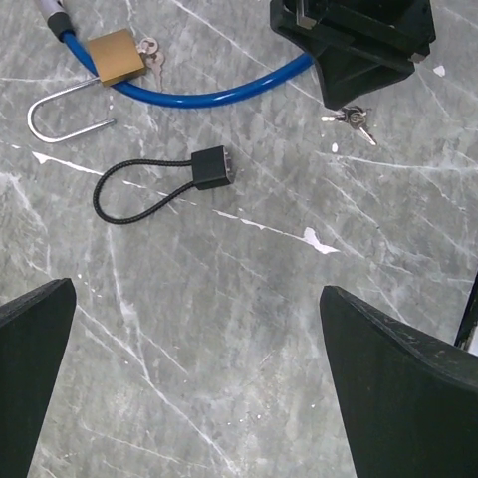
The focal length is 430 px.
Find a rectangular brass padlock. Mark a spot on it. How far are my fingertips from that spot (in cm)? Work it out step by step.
Where the fingertips would meet: at (196, 292), depth ≈ 14.9 cm
Rectangular brass padlock: at (119, 65), depth ≈ 42.1 cm
Forward = object depth − fingertip depth = 42.1 − 14.9 = 27.2 cm
Right of the fingertips ≈ -8.6 cm
Down from the fingertips ≈ -19.1 cm
Total distance = √(forward² + right² + down²) = √(27.2² + (-8.6)² + (-19.1)²) = 34.3 cm
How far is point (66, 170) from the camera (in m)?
0.441
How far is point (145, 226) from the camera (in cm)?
40.6
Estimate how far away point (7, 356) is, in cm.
10.2
